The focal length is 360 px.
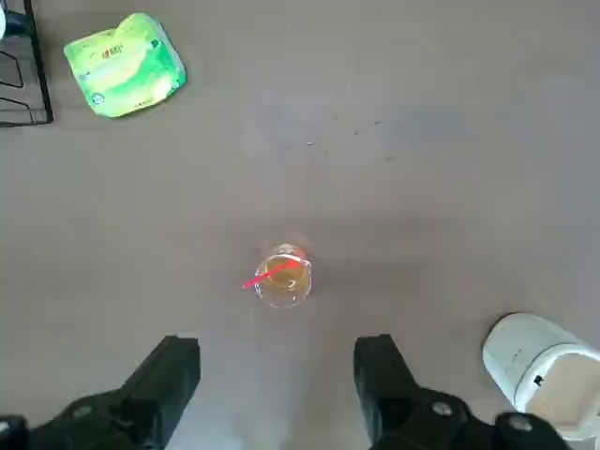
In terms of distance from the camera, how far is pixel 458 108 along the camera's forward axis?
54.1 centimetres

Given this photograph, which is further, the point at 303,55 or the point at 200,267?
the point at 200,267

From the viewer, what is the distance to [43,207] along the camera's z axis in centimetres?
58.6

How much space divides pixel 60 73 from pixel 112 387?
20.94 inches

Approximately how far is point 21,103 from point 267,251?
442mm

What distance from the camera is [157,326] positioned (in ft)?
2.036

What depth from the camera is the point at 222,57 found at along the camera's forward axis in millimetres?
536

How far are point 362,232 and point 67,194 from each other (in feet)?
1.573

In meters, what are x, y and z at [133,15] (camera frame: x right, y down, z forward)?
(-0.234, -0.295, 0.496)

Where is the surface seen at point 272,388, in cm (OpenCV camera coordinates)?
(-5.4, 28.2, 63.8)

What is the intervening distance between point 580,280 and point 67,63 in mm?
876

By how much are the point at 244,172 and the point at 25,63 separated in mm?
364

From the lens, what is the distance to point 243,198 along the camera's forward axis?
0.575 meters

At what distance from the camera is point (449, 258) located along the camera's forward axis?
1.915 feet

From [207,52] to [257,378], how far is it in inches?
21.12

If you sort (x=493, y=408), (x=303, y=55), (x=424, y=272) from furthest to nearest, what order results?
1. (x=493, y=408)
2. (x=424, y=272)
3. (x=303, y=55)

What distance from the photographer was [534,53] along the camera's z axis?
1.719 ft

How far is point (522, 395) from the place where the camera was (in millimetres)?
481

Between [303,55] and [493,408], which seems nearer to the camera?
[303,55]

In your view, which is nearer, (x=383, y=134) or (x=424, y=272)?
(x=383, y=134)

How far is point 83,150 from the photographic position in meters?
0.567

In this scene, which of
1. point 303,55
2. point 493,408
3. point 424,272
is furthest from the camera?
point 493,408

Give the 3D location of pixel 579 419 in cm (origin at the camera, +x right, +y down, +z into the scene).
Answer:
(38.3, 26.4, 49.8)
